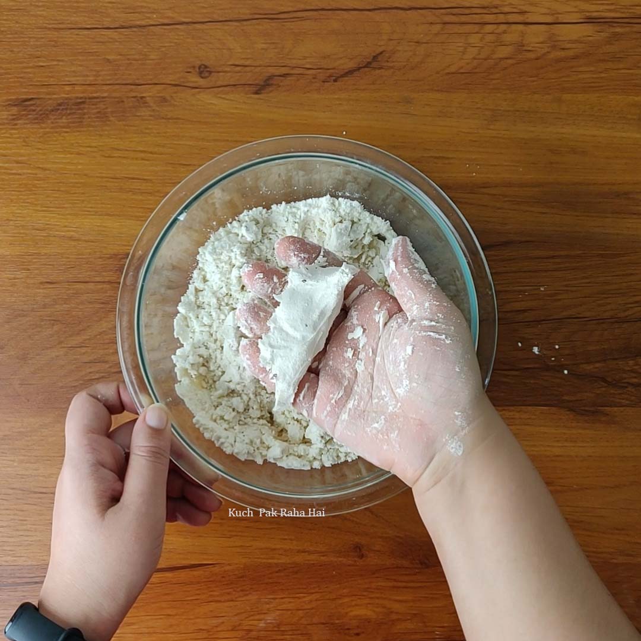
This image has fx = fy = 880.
- What is the depth value of the glass mixing bowl located at (265, 190), in cm?
= 53.1
- Could you tell me whether the glass mixing bowl located at (265, 190) would fit into a gap 10cm wide? (Y/N)
= N
